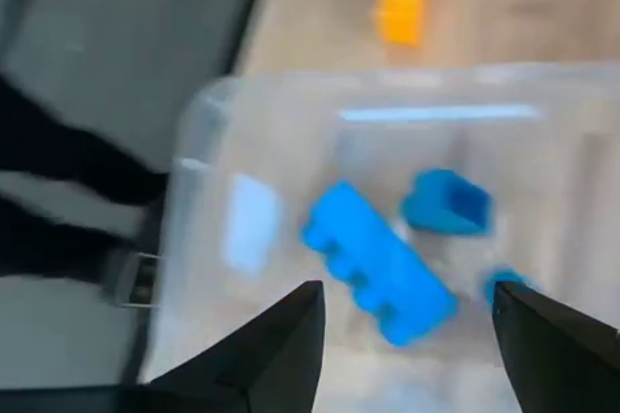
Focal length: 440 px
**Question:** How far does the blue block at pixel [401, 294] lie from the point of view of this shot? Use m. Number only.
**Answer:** 0.316

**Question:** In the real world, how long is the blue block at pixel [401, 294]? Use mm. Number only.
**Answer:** 129

